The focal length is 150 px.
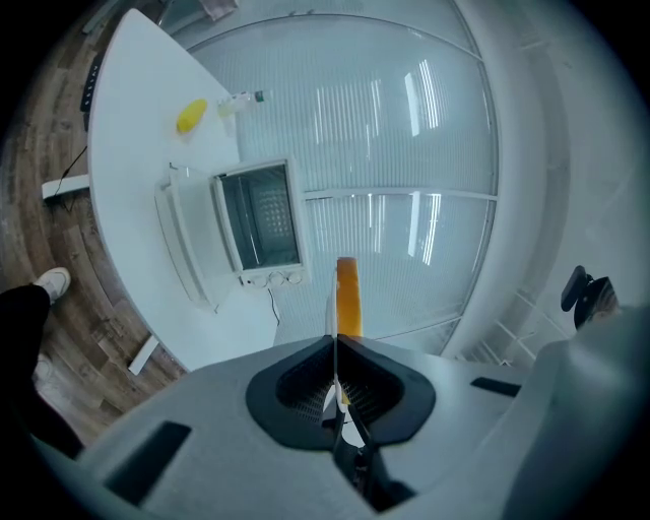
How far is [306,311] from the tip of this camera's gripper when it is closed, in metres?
0.899

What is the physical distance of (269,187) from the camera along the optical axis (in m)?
0.597

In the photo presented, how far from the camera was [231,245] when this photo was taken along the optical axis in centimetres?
45.2

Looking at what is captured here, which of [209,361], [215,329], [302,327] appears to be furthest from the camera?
[302,327]

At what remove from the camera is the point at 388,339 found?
116.1 cm

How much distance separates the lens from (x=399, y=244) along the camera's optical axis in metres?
0.814

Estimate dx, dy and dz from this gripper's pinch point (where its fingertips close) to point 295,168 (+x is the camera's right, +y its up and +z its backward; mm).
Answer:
(-104, 311, -276)

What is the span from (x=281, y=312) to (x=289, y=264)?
573mm

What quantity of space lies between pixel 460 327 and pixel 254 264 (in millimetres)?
1917

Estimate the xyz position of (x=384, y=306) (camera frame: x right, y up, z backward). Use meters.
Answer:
(0.376, -0.317, -0.994)

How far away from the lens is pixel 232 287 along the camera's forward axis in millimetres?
468

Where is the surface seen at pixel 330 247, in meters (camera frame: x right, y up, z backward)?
(0.006, 0.066, -0.790)

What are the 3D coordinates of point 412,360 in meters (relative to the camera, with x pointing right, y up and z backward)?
(0.043, -0.052, -0.065)

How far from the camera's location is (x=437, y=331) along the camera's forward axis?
123.0cm

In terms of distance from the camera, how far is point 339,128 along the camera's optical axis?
0.555 meters

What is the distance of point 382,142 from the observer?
588 mm

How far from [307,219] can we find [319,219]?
0.059 meters

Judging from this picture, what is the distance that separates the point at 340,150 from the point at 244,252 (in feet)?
1.923

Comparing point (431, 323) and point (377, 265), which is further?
point (431, 323)

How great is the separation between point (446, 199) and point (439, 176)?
0.472 feet

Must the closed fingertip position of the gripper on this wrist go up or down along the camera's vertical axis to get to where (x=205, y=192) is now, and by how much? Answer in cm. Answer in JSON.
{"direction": "up", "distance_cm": 24.9}

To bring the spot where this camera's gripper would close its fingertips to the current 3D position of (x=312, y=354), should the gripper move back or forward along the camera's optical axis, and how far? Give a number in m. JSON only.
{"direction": "back", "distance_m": 0.034}

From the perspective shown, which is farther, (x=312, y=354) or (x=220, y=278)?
(x=220, y=278)

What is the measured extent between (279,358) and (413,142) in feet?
3.039

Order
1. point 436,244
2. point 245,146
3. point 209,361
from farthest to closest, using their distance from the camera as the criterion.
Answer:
point 436,244 → point 245,146 → point 209,361

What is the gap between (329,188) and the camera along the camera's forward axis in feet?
2.179
